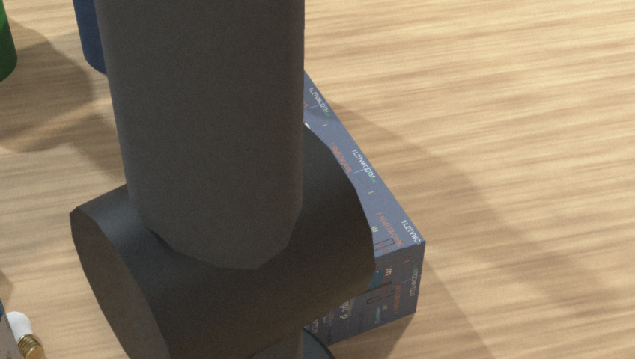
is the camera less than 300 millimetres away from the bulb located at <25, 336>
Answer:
no
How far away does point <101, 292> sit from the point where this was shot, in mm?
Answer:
about 431 millimetres
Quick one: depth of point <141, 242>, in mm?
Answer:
about 373 millimetres
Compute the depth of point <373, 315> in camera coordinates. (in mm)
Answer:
about 577 millimetres
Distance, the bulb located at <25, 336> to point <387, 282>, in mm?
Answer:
about 211 millimetres
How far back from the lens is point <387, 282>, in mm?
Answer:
about 559 millimetres
